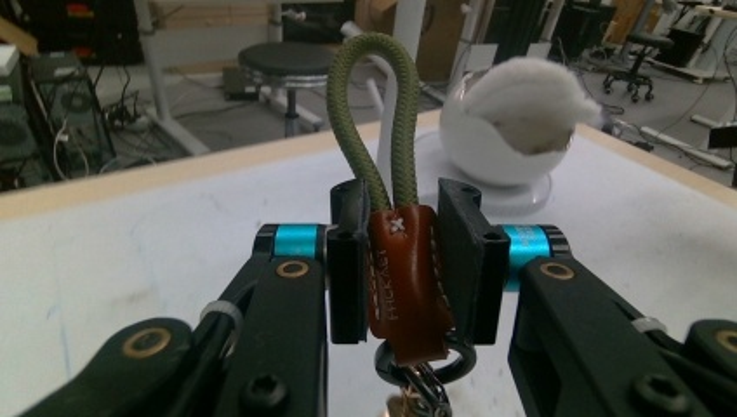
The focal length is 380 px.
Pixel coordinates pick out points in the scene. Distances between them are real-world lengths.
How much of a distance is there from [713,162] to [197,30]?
2.84 metres

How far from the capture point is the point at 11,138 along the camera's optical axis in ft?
3.55

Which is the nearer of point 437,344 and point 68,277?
point 437,344

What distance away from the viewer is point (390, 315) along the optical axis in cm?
9.2

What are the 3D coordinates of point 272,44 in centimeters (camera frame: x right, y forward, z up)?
(-30.6, 118.8, 52.0)

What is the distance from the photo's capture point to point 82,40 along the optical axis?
2.08 metres

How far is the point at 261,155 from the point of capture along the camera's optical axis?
0.43m

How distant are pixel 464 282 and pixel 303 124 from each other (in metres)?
1.86

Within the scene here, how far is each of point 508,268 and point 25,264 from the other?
336 mm

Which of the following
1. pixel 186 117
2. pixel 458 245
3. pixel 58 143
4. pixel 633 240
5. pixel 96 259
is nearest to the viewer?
pixel 458 245

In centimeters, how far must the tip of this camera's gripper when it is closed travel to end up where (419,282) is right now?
2.3

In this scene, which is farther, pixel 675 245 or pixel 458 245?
pixel 675 245

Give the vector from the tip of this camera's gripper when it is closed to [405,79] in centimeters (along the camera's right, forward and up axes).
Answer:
(0.2, 0.8, 4.9)

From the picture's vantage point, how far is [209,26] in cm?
162.6

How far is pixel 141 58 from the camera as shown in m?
2.23

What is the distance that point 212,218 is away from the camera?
13.06 inches

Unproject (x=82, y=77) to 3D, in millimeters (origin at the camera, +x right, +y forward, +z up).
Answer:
(-975, 1274, 448)

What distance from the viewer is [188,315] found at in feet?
0.83

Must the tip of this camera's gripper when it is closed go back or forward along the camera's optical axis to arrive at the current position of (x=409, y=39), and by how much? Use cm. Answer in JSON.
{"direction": "forward", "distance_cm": 16.6}

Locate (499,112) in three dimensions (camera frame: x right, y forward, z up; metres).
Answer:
(0.120, 0.346, 0.089)

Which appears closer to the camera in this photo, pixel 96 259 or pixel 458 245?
pixel 458 245

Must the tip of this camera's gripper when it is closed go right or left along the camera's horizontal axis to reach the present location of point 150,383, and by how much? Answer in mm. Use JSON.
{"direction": "left", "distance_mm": 39}

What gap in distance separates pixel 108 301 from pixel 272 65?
916mm

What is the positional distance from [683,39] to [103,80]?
4.53 m

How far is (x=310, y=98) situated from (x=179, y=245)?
6.611ft

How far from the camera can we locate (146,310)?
0.25 meters

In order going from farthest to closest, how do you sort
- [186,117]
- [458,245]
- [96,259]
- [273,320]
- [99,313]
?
1. [186,117]
2. [96,259]
3. [99,313]
4. [458,245]
5. [273,320]
